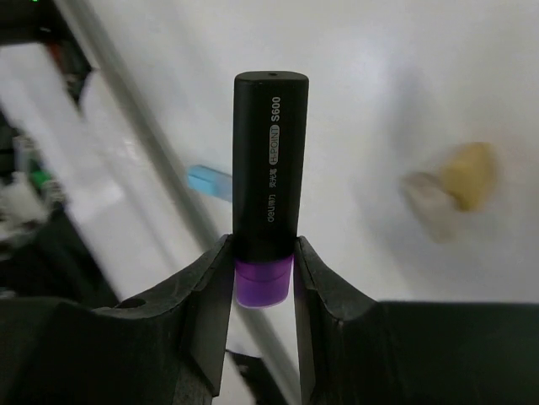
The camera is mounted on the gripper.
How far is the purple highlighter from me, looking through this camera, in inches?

4.1 in

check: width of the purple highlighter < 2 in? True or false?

True

